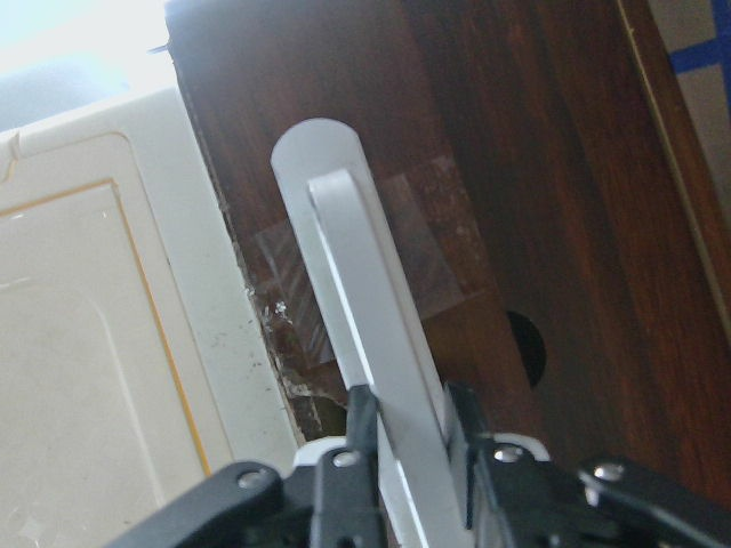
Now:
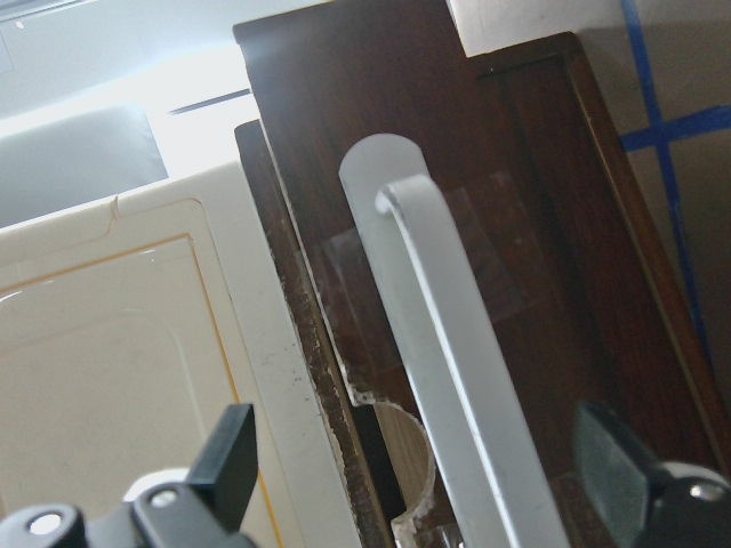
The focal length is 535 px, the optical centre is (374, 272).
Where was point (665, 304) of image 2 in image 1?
[718, 270]
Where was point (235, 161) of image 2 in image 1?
[172, 88]
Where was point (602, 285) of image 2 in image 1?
[640, 246]
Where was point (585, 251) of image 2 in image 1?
[620, 203]
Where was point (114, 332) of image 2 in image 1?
[21, 306]
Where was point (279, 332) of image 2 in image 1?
[232, 306]
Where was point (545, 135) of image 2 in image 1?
[574, 51]
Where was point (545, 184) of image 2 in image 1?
[572, 115]
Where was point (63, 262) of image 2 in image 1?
out of view
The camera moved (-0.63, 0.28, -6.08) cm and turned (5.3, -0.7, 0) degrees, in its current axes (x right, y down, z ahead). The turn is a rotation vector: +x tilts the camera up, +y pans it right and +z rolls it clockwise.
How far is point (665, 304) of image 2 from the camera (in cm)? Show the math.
Match in image 1: (718, 270)
Lens distortion: small
Corrected for the turn = (718, 270) rotated by (-5.3, 0.7, 0) degrees = (729, 320)
Disparity in x = 729 - 665 = 64 px
Pixels from centre = 729 - 374 = 355 px
Depth = (focal length * move right - pixels from centre * move ahead) / disparity = (535 * (-0.63) - 355 * (-6.08)) / 64 = (-337.05 - (-2158.4)) / 64 = 1821.35 / 64 = 28.5 cm
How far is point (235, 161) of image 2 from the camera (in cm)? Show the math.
Match in image 1: (172, 88)
Lens distortion: small
Corrected for the turn = (172, 88) rotated by (-5.3, 0.7, 0) degrees = (185, 142)
Disparity in x = 185 - 235 = -50 px
Pixels from centre = 185 - 374 = -189 px
Depth = (focal length * move right - pixels from centre * move ahead) / disparity = (535 * (-0.63) - (-189) * (-6.08)) / (-50) = (-337.05 - 1149.12) / (-50) = -1486.17 / (-50) = 29.7 cm
